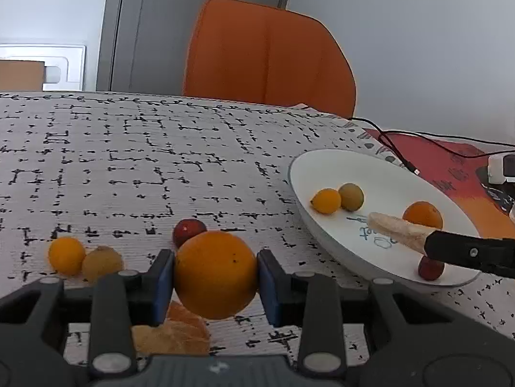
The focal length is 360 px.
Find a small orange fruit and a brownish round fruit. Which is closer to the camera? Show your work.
Small orange fruit: at (214, 273), depth ≈ 12.2 cm
Brownish round fruit: at (101, 260), depth ≈ 20.2 cm
Compare the depths: 12.2 < 20.2
Closer: small orange fruit
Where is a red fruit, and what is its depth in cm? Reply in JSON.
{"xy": [428, 269], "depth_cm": 25.2}
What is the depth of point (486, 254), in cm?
14.6
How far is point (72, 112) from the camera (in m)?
0.413
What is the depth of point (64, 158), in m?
0.319
